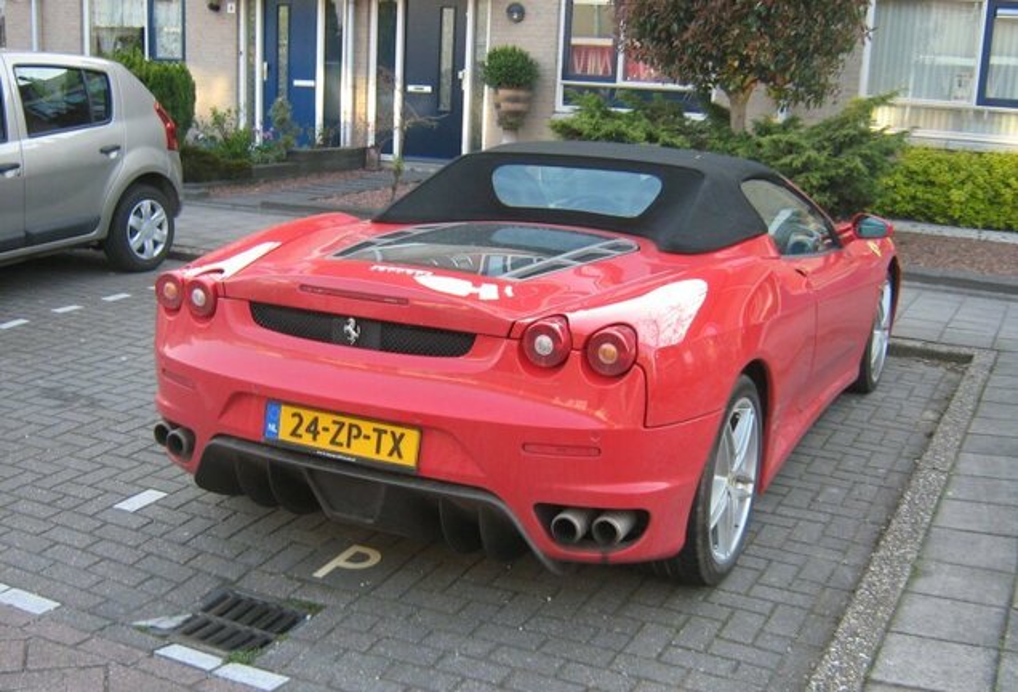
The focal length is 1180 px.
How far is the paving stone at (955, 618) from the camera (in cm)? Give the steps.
Opposite edges: (897, 610), (1002, 627)
True size ~ 34.6 cm
Size in the image = sqrt((1002 - 897)**2 + (627 - 610)**2) = 106 px
Depth = focal length * true size / size in the image = 1180 * 34.6 / 106 = 385.2 cm
